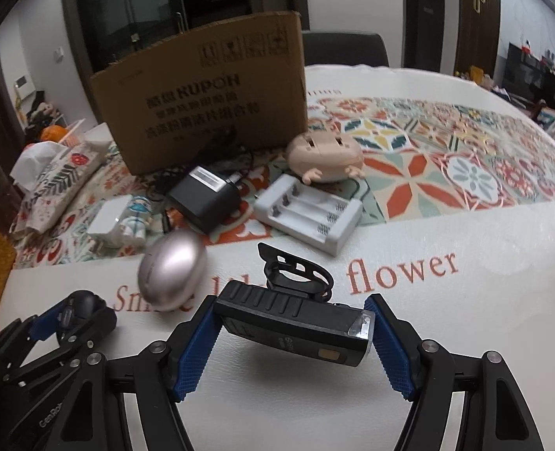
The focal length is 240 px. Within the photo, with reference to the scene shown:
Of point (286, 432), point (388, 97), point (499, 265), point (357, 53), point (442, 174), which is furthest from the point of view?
point (357, 53)

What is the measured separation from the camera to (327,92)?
390mm

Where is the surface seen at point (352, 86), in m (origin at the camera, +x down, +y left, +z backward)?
(-0.285, -0.148, -0.414)

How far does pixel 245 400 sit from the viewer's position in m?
0.108

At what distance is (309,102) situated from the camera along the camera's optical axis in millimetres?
359

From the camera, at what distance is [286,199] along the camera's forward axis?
19.6 centimetres

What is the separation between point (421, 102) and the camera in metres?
0.347

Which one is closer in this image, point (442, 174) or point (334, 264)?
point (334, 264)

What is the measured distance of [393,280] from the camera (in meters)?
0.144

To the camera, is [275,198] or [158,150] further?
[158,150]

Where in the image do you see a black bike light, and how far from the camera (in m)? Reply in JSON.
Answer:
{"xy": [295, 325], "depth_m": 0.089}

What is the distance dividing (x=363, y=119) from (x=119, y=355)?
0.379 m

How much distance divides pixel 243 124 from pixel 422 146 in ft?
0.693

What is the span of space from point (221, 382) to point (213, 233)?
0.115 metres

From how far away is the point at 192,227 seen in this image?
201mm

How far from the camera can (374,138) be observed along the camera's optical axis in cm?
26.1

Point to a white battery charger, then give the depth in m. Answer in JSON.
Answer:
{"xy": [308, 214], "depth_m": 0.183}

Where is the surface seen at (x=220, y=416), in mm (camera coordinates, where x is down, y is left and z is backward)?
(108, 35, -102)

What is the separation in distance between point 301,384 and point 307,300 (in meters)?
0.057

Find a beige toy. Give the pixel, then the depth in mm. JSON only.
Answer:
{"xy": [324, 155], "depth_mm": 184}
